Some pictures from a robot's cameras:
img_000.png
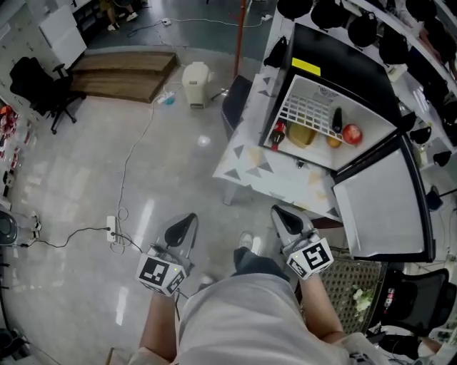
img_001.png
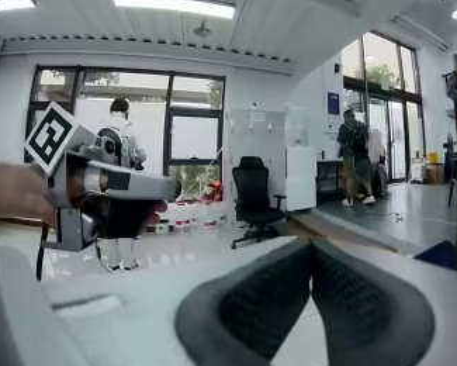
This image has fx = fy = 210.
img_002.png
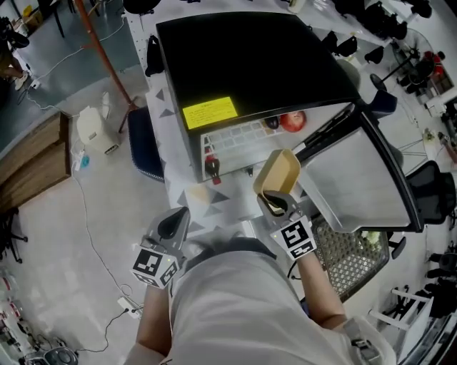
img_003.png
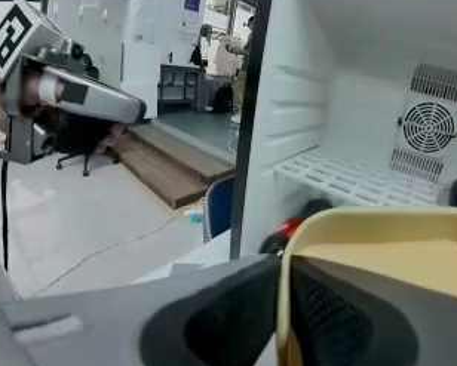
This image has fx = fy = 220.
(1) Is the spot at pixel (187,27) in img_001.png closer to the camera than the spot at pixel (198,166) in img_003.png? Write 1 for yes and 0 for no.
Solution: 0
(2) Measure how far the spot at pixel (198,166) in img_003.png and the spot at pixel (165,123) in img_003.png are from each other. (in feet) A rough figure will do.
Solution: 4 feet
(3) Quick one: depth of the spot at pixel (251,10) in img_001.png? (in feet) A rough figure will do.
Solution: 7 feet
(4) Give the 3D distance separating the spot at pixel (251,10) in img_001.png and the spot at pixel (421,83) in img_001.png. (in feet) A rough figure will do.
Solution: 19 feet
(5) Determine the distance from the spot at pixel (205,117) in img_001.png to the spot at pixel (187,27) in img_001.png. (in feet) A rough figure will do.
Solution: 5 feet
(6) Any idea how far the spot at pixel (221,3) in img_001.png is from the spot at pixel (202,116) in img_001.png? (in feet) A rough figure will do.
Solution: 7 feet
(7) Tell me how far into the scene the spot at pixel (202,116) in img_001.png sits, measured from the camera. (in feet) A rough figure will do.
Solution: 12 feet
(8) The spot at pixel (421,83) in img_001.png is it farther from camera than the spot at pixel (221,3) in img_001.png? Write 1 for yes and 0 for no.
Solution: 1
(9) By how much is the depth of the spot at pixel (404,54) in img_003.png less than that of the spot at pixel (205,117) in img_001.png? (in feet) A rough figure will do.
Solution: 11 feet
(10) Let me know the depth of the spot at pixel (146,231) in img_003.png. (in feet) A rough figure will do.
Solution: 5 feet
